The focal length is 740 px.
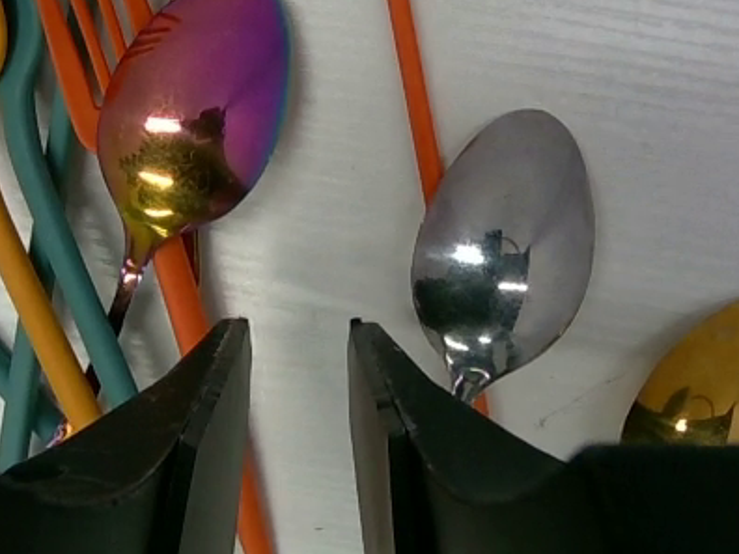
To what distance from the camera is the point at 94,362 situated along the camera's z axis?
0.16 metres

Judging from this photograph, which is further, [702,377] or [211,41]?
[702,377]

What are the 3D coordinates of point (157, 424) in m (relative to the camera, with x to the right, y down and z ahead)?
(-0.026, 0.018, 0.089)

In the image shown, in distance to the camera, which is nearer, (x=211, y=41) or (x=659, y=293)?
(x=211, y=41)

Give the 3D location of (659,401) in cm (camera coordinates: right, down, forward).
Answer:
(6.0, 2.6, 16.1)

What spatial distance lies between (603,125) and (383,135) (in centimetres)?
4.4

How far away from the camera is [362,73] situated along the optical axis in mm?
147

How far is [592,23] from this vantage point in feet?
0.47

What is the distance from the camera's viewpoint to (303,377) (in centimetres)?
17.5

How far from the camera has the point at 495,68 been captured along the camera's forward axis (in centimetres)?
14.6

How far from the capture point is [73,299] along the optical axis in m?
0.16

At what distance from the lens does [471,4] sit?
14.1cm

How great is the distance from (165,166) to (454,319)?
0.06m

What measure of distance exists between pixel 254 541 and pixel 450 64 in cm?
12.6

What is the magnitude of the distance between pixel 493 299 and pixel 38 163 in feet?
0.32

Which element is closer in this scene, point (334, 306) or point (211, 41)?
point (211, 41)

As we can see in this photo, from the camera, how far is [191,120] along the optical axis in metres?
0.13

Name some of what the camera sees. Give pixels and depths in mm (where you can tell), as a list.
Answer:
- slim orange chopstick (411, 71): 144 mm
- shiny silver spoon (504, 237): 147 mm
- mirror-polished iridescent spoon (200, 88)
- gold spoon (723, 377): 158 mm
